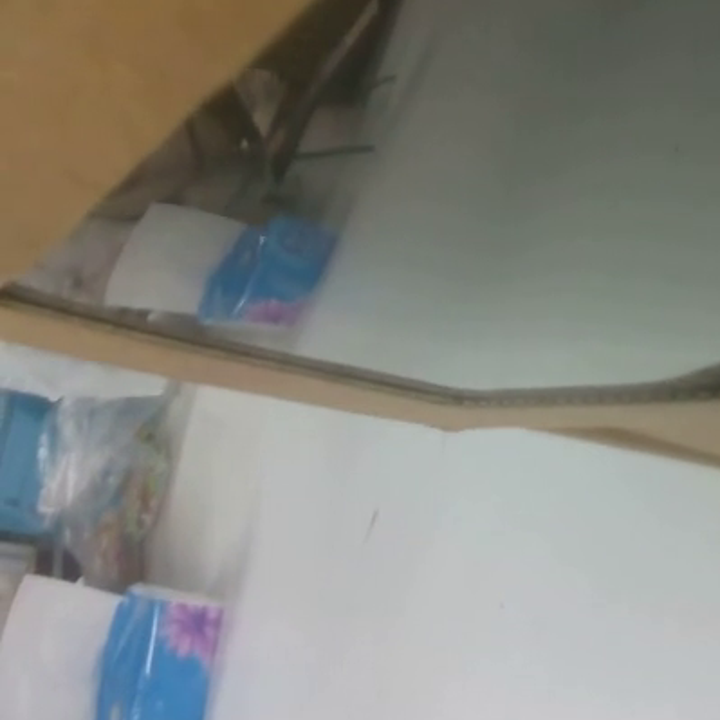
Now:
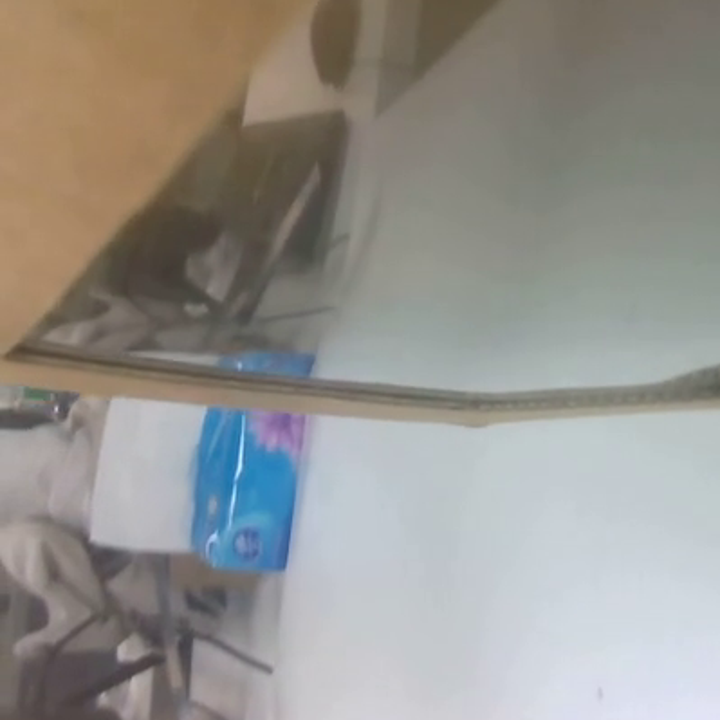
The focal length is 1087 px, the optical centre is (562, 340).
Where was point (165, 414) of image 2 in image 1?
[70, 613]
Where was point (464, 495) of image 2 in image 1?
out of view
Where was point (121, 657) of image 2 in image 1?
out of view
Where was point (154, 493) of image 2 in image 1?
[51, 701]
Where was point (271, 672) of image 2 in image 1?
out of view
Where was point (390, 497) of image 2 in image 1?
out of view
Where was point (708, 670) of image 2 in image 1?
out of view
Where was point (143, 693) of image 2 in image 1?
out of view
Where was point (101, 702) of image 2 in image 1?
out of view
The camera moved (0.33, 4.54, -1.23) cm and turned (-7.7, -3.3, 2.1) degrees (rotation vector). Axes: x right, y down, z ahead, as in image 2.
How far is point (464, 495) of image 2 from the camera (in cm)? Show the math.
Match in image 1: out of view, so can't triangulate
Depth ~ 62.2 cm
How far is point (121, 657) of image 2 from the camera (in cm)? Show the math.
Match in image 1: out of view, so can't triangulate
Depth ~ 103.5 cm
